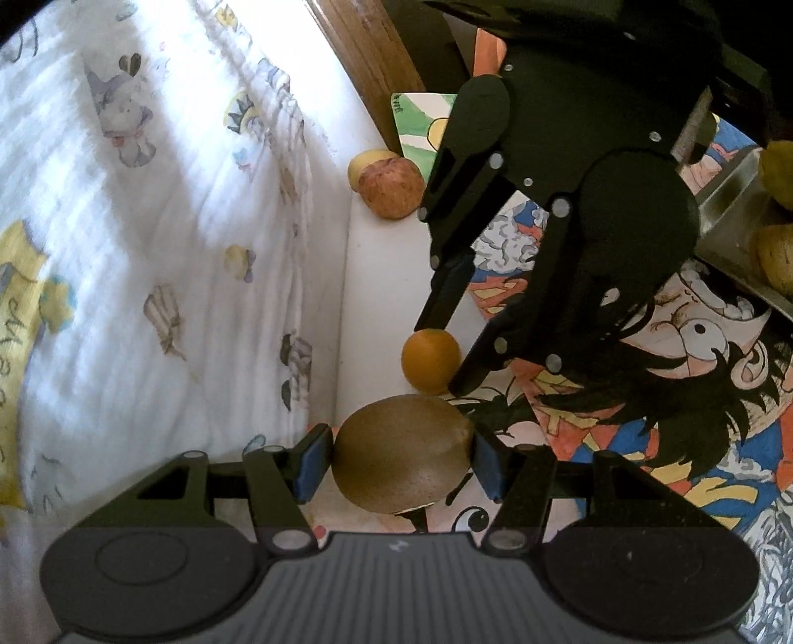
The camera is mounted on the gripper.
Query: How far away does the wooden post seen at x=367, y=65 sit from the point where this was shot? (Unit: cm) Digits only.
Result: 32.6
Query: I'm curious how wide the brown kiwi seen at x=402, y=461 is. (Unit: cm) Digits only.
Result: 5.1
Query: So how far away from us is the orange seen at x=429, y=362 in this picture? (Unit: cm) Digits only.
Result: 20.1
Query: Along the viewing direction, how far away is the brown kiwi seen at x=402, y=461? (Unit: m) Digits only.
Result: 0.124
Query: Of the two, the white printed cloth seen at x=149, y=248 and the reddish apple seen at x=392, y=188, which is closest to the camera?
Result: white printed cloth
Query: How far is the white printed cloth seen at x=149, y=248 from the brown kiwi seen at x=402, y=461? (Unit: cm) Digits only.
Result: 11.2
